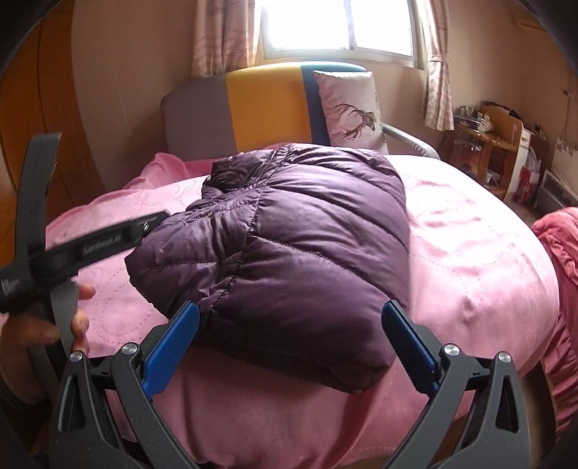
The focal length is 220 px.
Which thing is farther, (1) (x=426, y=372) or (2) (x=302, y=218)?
(2) (x=302, y=218)

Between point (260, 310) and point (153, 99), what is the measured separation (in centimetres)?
157.2

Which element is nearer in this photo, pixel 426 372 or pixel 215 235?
pixel 426 372

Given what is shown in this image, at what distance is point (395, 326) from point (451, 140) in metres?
2.00

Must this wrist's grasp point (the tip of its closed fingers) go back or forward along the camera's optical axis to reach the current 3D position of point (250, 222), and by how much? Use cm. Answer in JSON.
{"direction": "forward", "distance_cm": 3.7}

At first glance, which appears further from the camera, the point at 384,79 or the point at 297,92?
the point at 384,79

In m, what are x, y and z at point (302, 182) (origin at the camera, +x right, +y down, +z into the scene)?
(0.012, -0.057, 0.207)

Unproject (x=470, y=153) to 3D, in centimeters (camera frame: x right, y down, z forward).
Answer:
(140.1, -68.5, 119.8)

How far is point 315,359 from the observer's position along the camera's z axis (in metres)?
0.12

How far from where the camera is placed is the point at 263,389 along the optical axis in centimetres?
16.7

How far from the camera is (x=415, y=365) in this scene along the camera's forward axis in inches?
2.76

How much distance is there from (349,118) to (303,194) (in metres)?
0.94

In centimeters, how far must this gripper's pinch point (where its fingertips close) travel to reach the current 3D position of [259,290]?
2.0

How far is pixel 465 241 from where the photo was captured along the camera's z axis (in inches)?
10.80

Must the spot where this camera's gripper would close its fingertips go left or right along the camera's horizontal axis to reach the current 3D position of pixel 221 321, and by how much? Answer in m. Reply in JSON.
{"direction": "left", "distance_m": 0.044}

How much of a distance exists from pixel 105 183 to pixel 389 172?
196.3cm

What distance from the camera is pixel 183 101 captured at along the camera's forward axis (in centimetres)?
90.8

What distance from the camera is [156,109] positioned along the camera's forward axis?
1.06 meters

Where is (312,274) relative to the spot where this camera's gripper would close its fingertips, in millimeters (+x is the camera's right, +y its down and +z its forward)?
(13, -17, 5)

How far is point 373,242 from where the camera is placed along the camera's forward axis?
0.16 metres

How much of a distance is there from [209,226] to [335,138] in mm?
1001

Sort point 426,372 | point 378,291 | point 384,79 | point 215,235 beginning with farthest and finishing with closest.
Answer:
1. point 384,79
2. point 215,235
3. point 378,291
4. point 426,372

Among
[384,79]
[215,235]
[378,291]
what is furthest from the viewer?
[384,79]

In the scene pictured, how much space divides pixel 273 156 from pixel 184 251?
0.17 m

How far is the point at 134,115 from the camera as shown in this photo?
1059 mm

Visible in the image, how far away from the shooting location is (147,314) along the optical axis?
22.5 centimetres

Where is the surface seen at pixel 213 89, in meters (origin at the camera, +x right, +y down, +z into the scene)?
(-0.390, -0.782, 0.902)
